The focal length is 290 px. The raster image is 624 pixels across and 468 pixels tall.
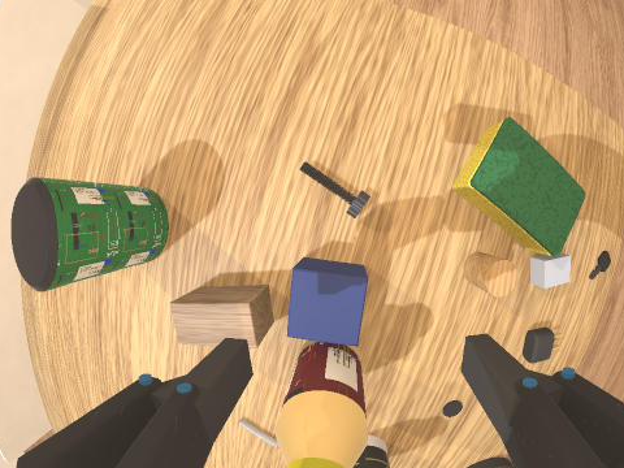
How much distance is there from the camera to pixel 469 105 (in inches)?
7.41

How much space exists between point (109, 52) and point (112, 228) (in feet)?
0.785

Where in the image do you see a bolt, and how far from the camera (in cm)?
(337, 189), 19.5 cm

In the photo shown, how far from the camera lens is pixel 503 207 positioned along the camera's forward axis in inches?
6.08

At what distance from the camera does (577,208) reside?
145 mm

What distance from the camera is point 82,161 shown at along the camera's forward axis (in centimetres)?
23.6

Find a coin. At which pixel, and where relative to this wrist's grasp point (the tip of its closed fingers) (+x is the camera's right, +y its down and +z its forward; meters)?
(453, 408), offset (0.109, 0.115, 0.106)

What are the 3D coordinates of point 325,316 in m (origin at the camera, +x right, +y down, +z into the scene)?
(0.008, 0.050, 0.168)

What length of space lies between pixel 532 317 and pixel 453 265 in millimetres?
101

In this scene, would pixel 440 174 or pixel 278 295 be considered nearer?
pixel 440 174

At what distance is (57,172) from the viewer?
24.4cm

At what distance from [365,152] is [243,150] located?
9.4 centimetres

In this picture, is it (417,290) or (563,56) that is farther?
(563,56)

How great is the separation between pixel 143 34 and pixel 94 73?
0.078 m

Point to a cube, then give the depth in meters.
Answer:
(326,300), 0.167 meters

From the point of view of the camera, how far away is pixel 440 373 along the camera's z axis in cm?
20.7

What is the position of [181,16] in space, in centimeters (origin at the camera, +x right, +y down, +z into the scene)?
(-14.2, -21.8, 21.2)

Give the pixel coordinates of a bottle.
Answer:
(324, 408)

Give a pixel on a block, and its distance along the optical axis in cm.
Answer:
(222, 315), 17.4 cm

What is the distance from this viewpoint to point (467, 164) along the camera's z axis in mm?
185

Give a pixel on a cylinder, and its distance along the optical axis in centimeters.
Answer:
(490, 273), 15.9 centimeters

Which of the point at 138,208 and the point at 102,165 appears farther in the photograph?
the point at 102,165

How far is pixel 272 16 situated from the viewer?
0.202 m
